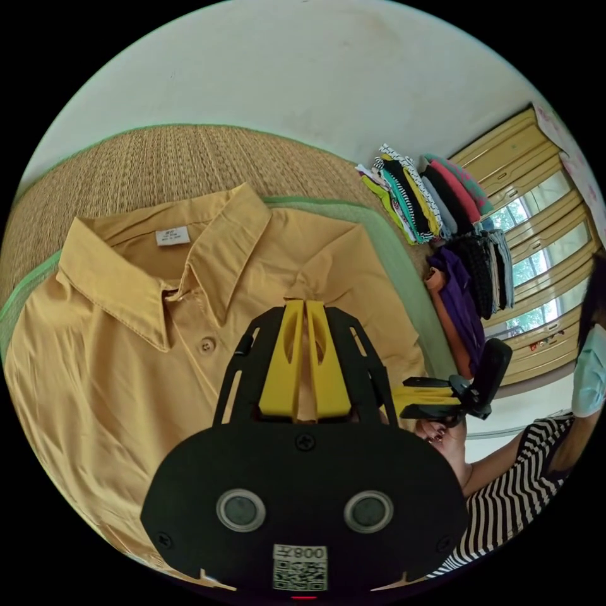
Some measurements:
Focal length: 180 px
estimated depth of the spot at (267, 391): 6.7 cm
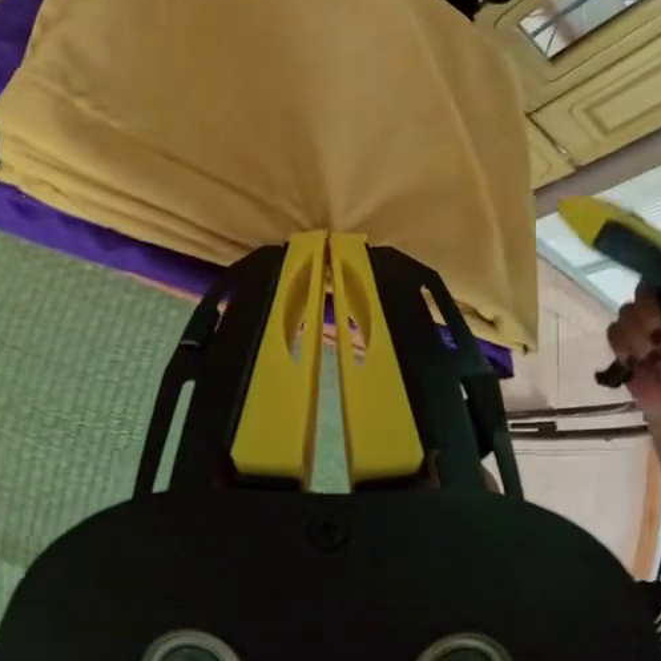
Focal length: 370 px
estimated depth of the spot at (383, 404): 7.7 cm
